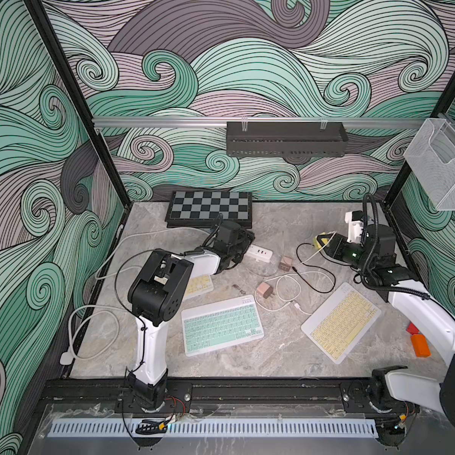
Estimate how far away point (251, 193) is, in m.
1.225
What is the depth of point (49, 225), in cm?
79.3
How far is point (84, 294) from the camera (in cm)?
96.4
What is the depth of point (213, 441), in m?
0.691
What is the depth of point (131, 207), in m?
1.226
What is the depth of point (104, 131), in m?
1.017
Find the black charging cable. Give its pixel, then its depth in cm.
(303, 243), 108.6 cm
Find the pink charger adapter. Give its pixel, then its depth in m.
(264, 289), 0.940 m
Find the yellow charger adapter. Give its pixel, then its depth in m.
(317, 245), 0.822 m
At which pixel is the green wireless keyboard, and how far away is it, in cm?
(216, 325), 88.0 cm
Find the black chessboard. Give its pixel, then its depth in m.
(184, 209), 1.166 m
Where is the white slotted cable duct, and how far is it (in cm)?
(88, 428), 71.2 cm
